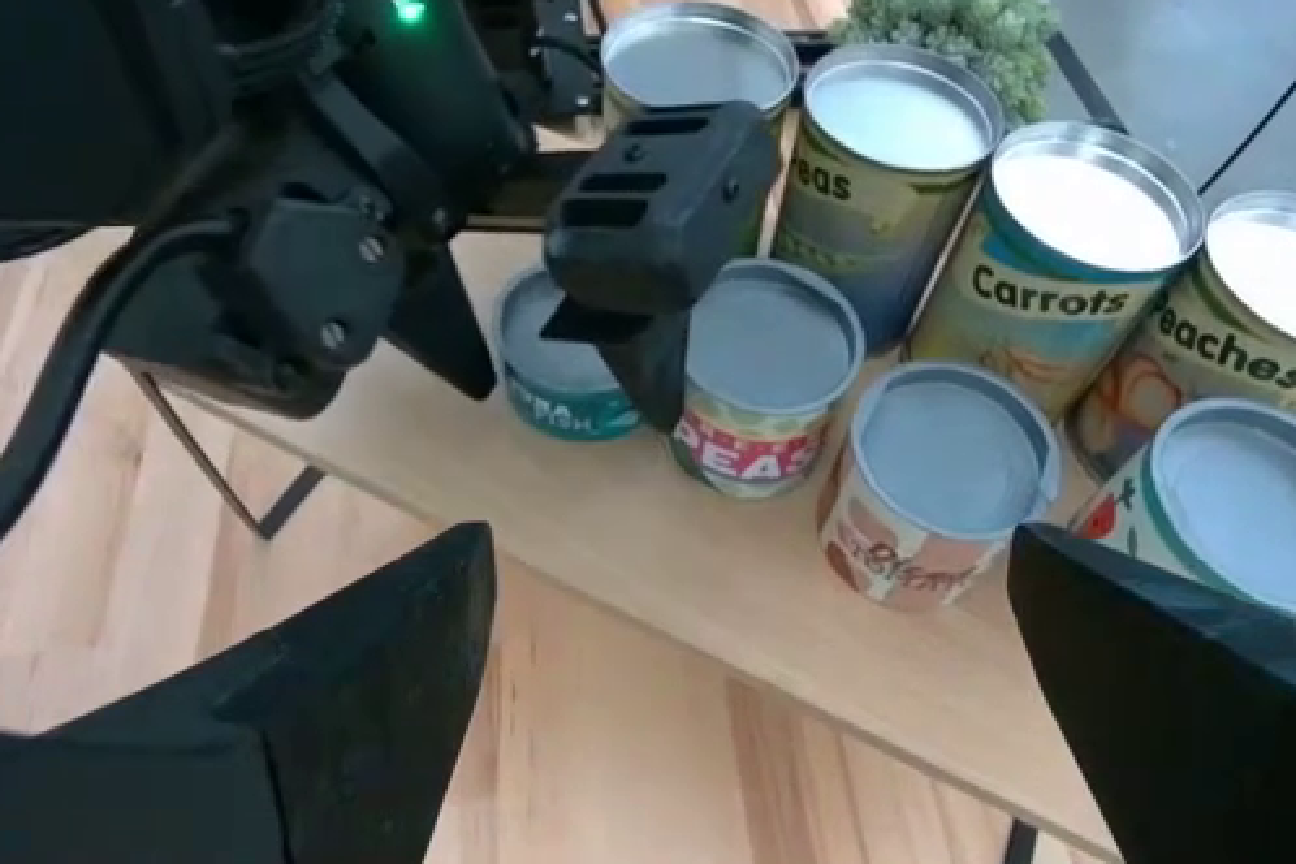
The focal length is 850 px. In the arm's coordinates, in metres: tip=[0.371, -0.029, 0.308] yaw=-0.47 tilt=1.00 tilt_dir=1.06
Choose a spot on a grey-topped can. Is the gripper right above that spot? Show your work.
Grey-topped can: pixel (1245, 503)
Spot straight below the gripper: below the picture
Error right in the picture ≈ 0.149 m
Error up in the picture ≈ 0.065 m
Picture right, in the arm's axes = (cos(yaw), sin(yaw)) = (cos(-0.47), sin(-0.47)) = (0.892, -0.453)
Picture up, in the arm's axes = (-sin(yaw), cos(yaw)) = (0.453, 0.892)
Move = error right × picture right + error up × picture up = 0.149 × (0.892, -0.453) + 0.065 × (0.453, 0.892) = (0.162, -0.010) m
New position = tip + move = (0.371, -0.029) + (0.162, -0.010) = (0.533, -0.039) m
Distance to move = √(0.162² + (-0.010)²) = 0.162 m
Lined up (within 0.02 m)? 0.162 ≥ 0.02, so no
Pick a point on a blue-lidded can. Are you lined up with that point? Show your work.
Blue-lidded can: pixel (568, 399)
Spot straight below the gripper: below the picture
Error right in the picture ≈ -0.043 m
Error up in the picture ≈ 0.125 m
Picture right, in the arm's axes = (cos(yaw), sin(yaw)) = (cos(-0.47), sin(-0.47)) = (0.892, -0.453)
Picture up, in the arm's axes = (-sin(yaw), cos(yaw)) = (0.453, 0.892)
Move = error right × picture right + error up × picture up = -0.043 × (0.892, -0.453) + 0.125 × (0.453, 0.892) = (0.018, 0.131) m
New position = tip + move = (0.371, -0.029) + (0.018, 0.131) = (0.389, 0.102) m
Distance to move = √(0.018² + 0.131²) = 0.132 m
Lined up (within 0.02 m)? 0.132 ≥ 0.02, so no
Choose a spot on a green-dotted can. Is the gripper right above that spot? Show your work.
Green-dotted can: pixel (776, 347)
Spot straight below the gripper: below the picture
Error right in the picture ≈ 0.025 m
Error up in the picture ≈ 0.129 m
Picture right, in the arm's axes = (cos(yaw), sin(yaw)) = (cos(-0.47), sin(-0.47)) = (0.892, -0.453)
Picture up, in the arm's axes = (-sin(yaw), cos(yaw)) = (0.453, 0.892)
Move = error right × picture right + error up × picture up = 0.025 × (0.892, -0.453) + 0.129 × (0.453, 0.892) = (0.081, 0.104) m
New position = tip + move = (0.371, -0.029) + (0.081, 0.104) = (0.452, 0.075) m
Distance to move = √(0.081² + 0.104²) = 0.132 m
Lined up (within 0.02 m)? 0.132 ≥ 0.02, so no
